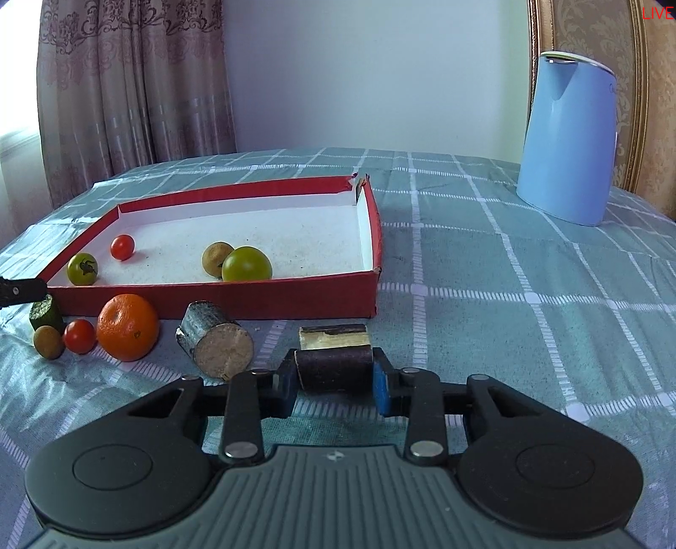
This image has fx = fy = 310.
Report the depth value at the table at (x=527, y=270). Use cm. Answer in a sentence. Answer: That's 24.2 cm.
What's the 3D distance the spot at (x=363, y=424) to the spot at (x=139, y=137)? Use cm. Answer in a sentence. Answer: I get 120.1 cm.
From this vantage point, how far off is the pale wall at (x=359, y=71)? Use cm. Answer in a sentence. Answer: It's about 96.1 cm away.
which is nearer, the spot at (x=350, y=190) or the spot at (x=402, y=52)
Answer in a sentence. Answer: It's the spot at (x=350, y=190).
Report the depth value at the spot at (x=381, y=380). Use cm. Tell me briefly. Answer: Roughly 10.5 cm.
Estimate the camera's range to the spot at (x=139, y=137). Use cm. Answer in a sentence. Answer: I'd say 89.3 cm.
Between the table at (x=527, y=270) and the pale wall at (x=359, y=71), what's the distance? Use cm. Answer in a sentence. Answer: The distance is about 104.6 cm.
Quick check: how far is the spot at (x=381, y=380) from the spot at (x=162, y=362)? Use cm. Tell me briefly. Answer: Close to 14.5 cm.
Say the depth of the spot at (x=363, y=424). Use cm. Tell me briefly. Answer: Around 13.9 cm.
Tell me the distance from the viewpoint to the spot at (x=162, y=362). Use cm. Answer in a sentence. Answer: The camera is 17.5 cm from the spot at (x=162, y=362).
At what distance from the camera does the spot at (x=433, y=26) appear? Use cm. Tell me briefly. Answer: 75.6 cm or so.
